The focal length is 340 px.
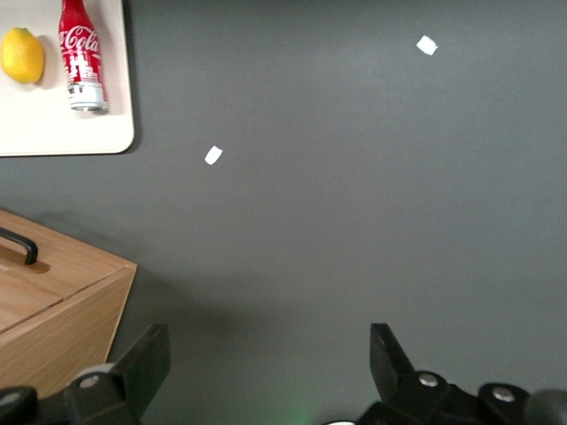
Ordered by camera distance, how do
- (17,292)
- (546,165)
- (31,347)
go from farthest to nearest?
(546,165)
(17,292)
(31,347)

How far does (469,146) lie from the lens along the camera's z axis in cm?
53.8

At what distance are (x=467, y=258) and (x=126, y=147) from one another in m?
0.599

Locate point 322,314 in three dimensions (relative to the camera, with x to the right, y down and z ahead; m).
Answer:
(0.061, 0.178, 0.594)

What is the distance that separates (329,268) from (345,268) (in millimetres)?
27

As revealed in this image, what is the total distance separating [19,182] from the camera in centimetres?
59.2

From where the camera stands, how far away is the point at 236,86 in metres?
0.545

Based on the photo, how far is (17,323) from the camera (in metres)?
0.361

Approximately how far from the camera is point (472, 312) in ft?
1.898

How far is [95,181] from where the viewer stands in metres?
0.583

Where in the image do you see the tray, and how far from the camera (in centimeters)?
(66, 132), 57.4 centimeters

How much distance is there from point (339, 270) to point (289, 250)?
0.092 meters

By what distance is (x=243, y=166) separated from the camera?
0.563 m

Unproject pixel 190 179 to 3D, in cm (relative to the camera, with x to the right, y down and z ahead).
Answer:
(-16.2, -5.6, 57.1)

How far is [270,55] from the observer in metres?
0.535

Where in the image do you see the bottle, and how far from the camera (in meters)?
(80, 56), 0.514 meters

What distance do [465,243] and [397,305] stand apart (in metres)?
0.152

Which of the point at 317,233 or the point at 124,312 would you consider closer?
the point at 317,233

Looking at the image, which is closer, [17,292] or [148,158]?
[17,292]
